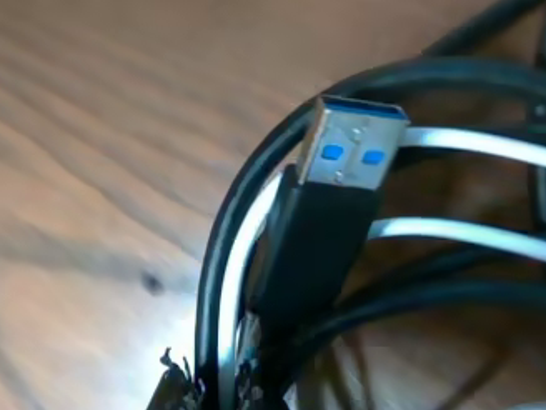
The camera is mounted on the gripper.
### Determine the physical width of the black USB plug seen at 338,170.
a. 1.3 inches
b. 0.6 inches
b.

